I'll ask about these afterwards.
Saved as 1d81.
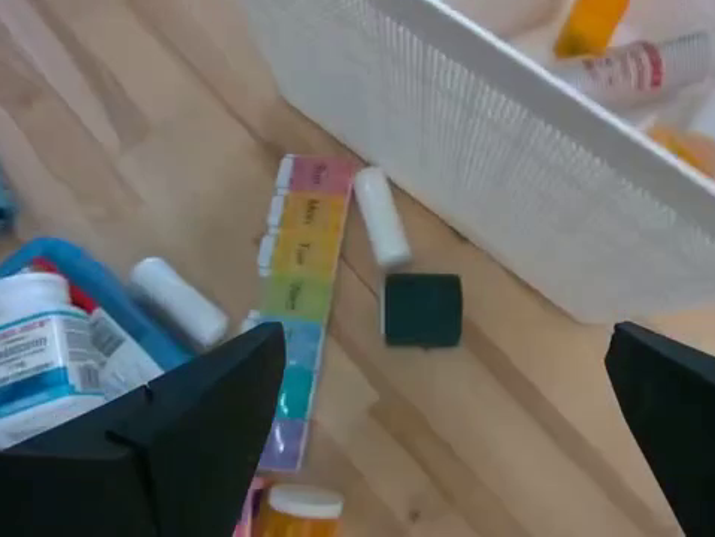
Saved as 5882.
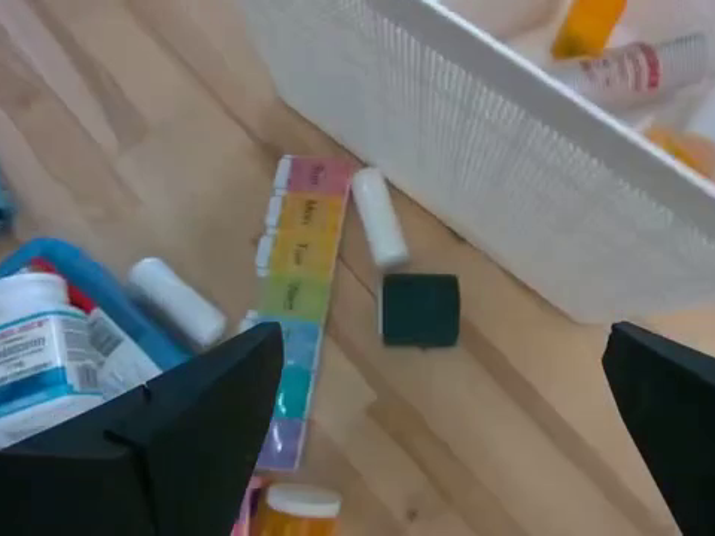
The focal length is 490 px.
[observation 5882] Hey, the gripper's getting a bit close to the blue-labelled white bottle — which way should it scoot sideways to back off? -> Right
